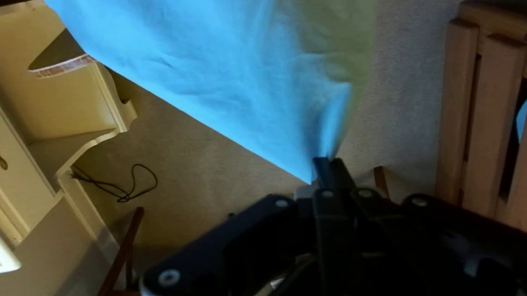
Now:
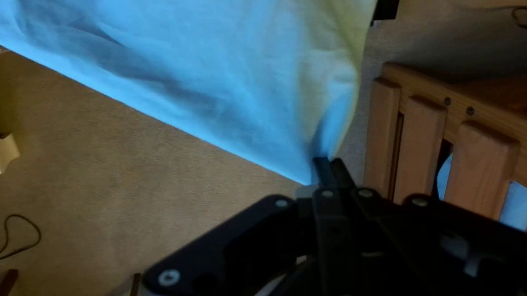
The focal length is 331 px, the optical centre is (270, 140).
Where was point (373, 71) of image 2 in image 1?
[449, 13]
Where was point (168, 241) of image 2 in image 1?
[255, 186]
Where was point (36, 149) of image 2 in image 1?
[148, 111]
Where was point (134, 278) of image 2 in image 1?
[230, 216]
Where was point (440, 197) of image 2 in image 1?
[520, 139]
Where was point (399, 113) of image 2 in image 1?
[477, 54]
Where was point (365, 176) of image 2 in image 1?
[441, 123]
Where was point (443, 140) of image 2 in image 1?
[523, 78]
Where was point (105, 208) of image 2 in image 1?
[203, 158]
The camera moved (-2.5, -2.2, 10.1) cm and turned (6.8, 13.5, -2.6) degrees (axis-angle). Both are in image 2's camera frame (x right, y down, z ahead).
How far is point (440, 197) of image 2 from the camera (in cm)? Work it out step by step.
Same point in image 1: (520, 139)
Lens distortion: small
With the camera's turn undone = (520, 139) rotated by (-6.8, -13.5, 2.6) degrees = (415, 185)
Disparity in x = 415 - 440 = -25 px
Pixels from centre = 415 - 270 = 145 px
Depth = (focal length × move right - pixels from centre × move ahead) / disparity = (331 × (-2.5) - 145 × 10.1) / (-25) = (-827.5 - 1464.5) / (-25) = -2292 / (-25) = 91.7 cm
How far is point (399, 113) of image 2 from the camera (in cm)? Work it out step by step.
Same point in image 1: (477, 54)
Lens distortion: small
With the camera's turn undone = (477, 54) rotated by (-6.8, -13.5, 2.6) degrees = (380, 108)
Disparity in x = 380 - 399 = -19 px
Pixels from centre = 380 - 270 = 110 px
Depth = (focal length × move right - pixels from centre × move ahead) / disparity = (331 × (-2.5) - 110 × 10.1) / (-19) = (-827.5 - 1111) / (-19) = -1938.5 / (-19) = 102.0 cm
